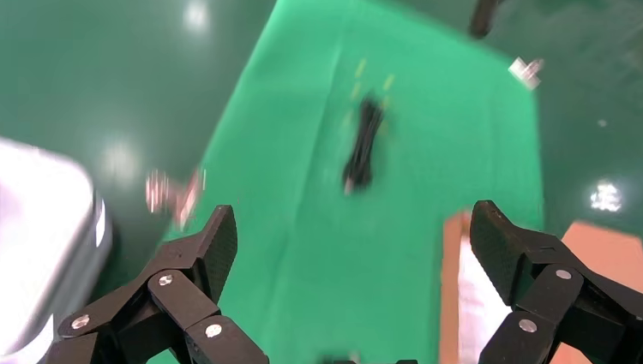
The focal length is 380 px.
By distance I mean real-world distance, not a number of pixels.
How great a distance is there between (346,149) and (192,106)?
0.227 meters

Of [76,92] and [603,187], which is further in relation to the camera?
[603,187]

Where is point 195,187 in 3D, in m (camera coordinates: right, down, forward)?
(-0.159, 0.008, 0.475)

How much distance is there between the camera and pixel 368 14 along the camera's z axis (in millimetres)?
710

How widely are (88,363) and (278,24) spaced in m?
0.635

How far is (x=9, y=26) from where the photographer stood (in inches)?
19.61

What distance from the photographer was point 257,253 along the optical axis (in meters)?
0.460

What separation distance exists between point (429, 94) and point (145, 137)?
46.9cm

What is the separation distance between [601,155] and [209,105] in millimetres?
762

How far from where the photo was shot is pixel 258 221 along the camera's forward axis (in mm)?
479

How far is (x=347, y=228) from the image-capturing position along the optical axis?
51.2 centimetres

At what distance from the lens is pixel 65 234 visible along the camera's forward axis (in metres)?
0.328

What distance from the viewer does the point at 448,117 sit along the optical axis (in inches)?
26.01

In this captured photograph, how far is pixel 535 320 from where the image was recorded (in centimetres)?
8.0

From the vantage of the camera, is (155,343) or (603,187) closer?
(155,343)

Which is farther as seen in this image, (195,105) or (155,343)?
(195,105)

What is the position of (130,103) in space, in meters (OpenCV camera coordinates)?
(-0.251, -0.104, 0.499)
